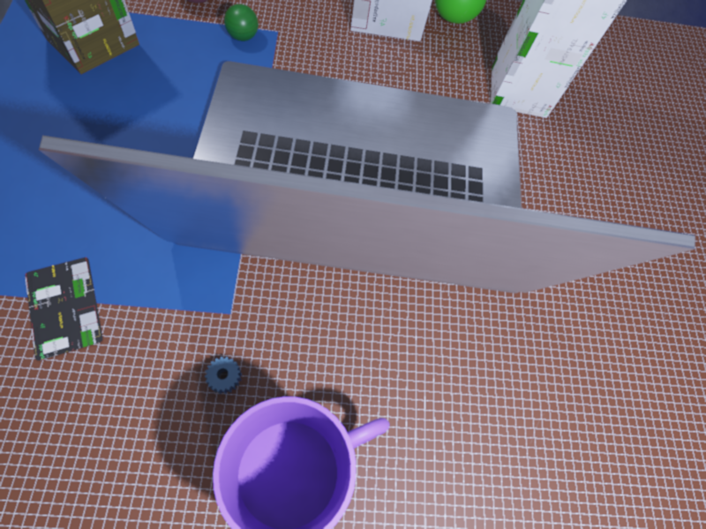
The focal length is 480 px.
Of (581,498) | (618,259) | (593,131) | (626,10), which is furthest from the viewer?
(626,10)

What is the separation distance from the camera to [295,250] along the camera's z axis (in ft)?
1.37

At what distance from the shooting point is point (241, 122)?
0.52m

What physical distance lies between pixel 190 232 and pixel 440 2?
44.4 centimetres

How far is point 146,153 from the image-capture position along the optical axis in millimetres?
246

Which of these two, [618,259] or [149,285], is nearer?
[618,259]

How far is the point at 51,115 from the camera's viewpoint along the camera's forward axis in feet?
1.67

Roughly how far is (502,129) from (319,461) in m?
0.41

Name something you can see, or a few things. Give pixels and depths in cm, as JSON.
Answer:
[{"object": "card", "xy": [63, 309], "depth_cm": 42.5}, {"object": "gear", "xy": [218, 370], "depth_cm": 40.6}, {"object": "laptop", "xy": [357, 214], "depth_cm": 28.2}, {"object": "mug", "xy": [288, 465], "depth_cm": 38.9}]

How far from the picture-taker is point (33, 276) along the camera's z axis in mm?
434

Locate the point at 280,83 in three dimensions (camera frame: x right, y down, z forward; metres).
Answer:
(-0.083, -0.207, 0.547)

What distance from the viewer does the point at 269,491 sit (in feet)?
1.25

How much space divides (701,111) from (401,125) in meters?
0.41

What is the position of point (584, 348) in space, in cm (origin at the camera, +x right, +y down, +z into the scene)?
(22.4, 8.2, 46.5)

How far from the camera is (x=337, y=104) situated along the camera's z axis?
1.783 ft

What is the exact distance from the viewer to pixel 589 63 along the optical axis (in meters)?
0.64

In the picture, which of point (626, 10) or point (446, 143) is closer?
point (446, 143)

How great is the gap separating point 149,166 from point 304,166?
0.874 feet
